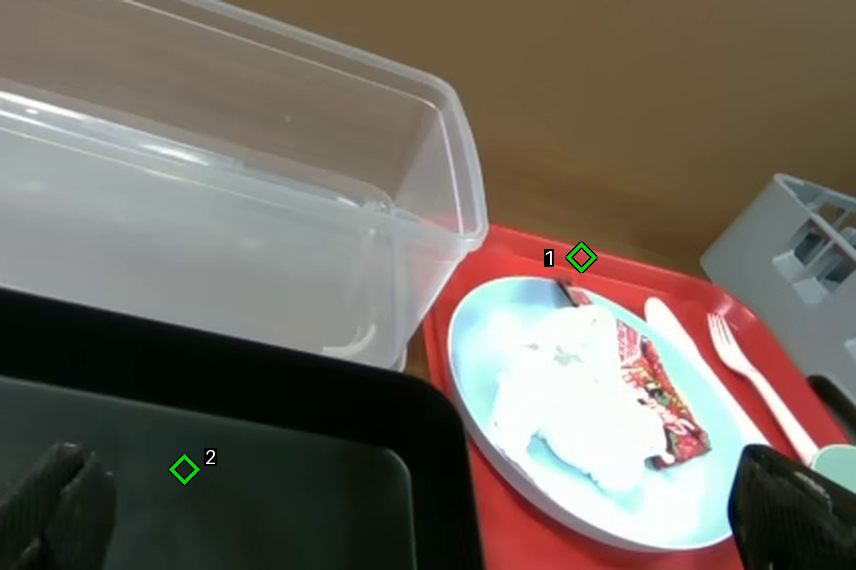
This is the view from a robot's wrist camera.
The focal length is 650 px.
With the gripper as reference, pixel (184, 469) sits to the left.
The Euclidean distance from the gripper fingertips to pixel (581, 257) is four hundred twenty millimetres.
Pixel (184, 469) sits two hundred fifty-eight millimetres from the camera.
